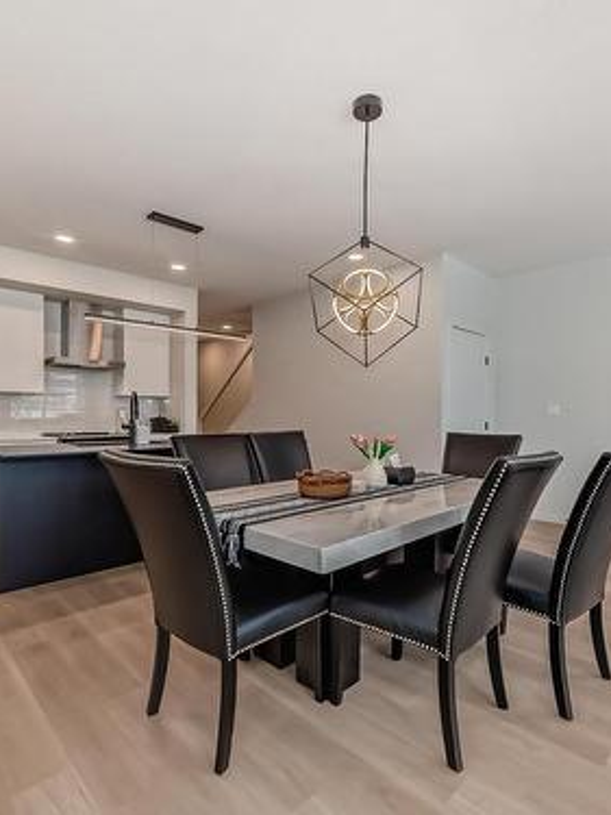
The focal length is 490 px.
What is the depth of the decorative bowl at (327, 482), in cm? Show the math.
Edges: (297, 484), (352, 484)
Real size ~ 24.5 cm
Apparent size = 352 - 297 = 55 px
Depth = focal length * real size / apparent size = 490 * 24.5 / 55 = 218.3 cm
